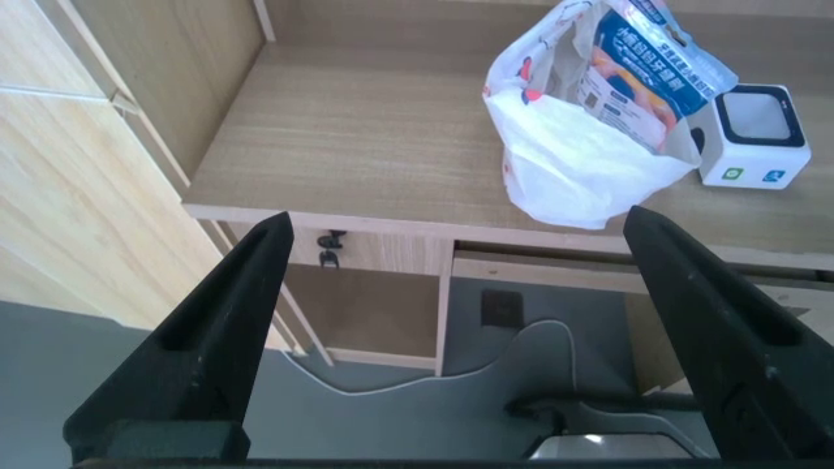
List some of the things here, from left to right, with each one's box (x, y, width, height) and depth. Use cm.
1. white plastic bag: [483, 0, 218, 229], 41.9 cm
2. blue snack packet: [577, 0, 161, 152], 41.7 cm

